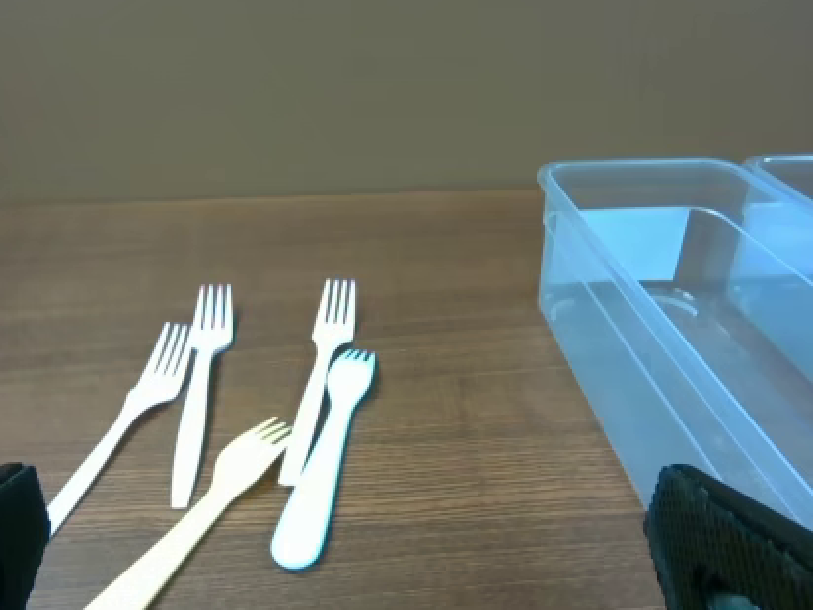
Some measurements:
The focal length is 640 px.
The white plastic fork @ (156,391) sits 376 mm from the camera.
In this image, the white plastic fork @ (156,391) sits on the gripper's left.
